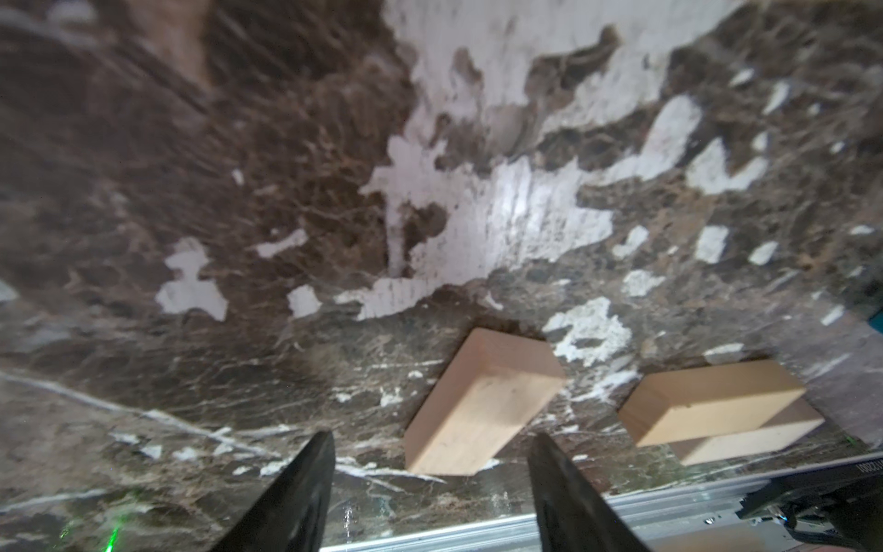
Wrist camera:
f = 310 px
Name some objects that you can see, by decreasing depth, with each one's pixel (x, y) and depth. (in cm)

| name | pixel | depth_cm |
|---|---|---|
| wooden block | [798, 419] | 14.1 |
| wooden block | [684, 405] | 11.2 |
| wooden block | [496, 382] | 8.4 |

